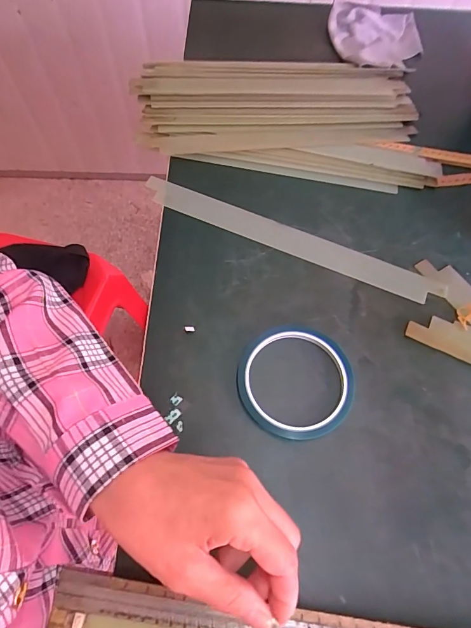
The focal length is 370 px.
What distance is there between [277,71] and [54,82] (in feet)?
3.090

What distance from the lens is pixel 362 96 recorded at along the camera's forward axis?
1.412 ft

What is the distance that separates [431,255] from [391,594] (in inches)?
11.10

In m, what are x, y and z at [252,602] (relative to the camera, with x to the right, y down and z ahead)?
(0.009, 0.157, 0.202)

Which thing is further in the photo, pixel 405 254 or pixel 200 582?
pixel 405 254

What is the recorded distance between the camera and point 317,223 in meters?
0.376

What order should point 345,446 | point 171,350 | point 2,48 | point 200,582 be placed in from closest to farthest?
point 200,582 → point 345,446 → point 171,350 → point 2,48

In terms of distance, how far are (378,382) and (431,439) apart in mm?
56

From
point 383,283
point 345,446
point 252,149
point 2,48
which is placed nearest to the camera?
point 345,446

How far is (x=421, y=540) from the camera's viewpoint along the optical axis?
0.850 ft

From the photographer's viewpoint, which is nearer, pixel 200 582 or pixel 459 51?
pixel 200 582

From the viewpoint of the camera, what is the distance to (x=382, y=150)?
1.344 feet

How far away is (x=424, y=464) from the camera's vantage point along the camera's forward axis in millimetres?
280

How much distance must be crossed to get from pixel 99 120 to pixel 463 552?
4.599ft

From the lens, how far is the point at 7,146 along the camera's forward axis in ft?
3.995

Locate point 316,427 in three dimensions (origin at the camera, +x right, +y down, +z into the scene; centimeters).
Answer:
(6.2, 8.7, 28.4)

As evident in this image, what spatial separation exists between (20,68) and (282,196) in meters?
1.056

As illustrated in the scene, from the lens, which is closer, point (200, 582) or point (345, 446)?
point (200, 582)

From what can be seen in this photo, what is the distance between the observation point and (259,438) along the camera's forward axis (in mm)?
284

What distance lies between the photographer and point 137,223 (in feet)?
4.243

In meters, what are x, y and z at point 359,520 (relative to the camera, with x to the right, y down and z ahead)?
(0.088, 0.146, 0.262)

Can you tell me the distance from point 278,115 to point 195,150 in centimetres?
10.9

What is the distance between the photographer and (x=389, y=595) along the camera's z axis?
0.803 feet
